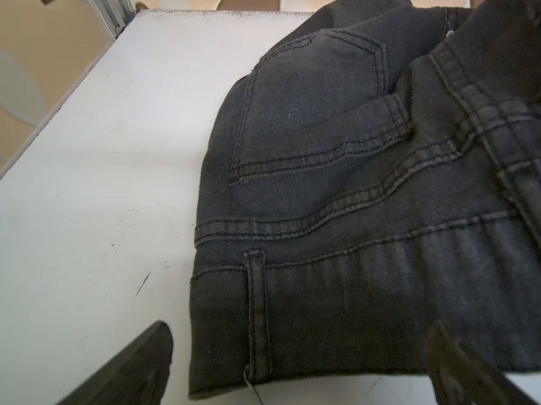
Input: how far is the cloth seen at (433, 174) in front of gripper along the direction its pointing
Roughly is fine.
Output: Estimated 0.05 m.
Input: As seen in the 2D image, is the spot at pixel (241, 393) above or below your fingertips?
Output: In the 2D image, the spot at pixel (241, 393) is below the fingertips.
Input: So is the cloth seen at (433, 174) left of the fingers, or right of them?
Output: It's right for the cloth seen at (433, 174).
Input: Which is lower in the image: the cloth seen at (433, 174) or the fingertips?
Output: In the image, the fingertips appear lower than the cloth seen at (433, 174).
